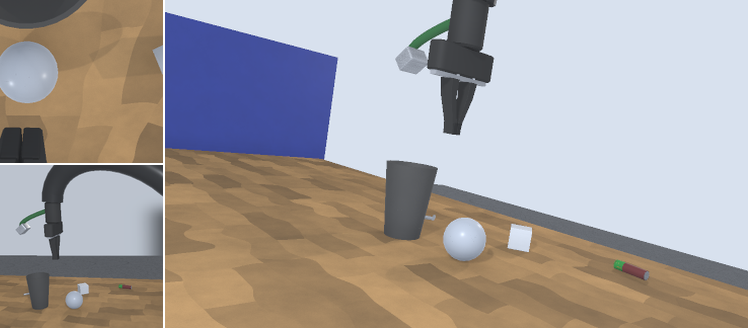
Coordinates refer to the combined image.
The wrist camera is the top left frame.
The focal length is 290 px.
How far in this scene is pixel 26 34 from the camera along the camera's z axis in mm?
276

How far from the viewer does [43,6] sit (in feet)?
0.545

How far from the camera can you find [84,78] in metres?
0.315

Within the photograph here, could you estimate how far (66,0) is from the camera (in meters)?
0.160

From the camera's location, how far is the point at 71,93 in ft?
1.066

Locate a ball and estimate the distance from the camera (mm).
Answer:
[26,72], 240 mm
